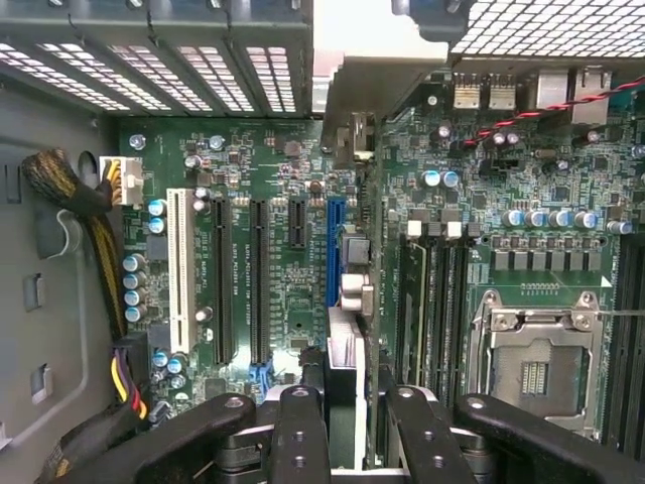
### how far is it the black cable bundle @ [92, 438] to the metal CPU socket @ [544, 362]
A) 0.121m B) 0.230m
B) 0.230m

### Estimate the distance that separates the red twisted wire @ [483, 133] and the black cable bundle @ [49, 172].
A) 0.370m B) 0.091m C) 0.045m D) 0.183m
D) 0.183m

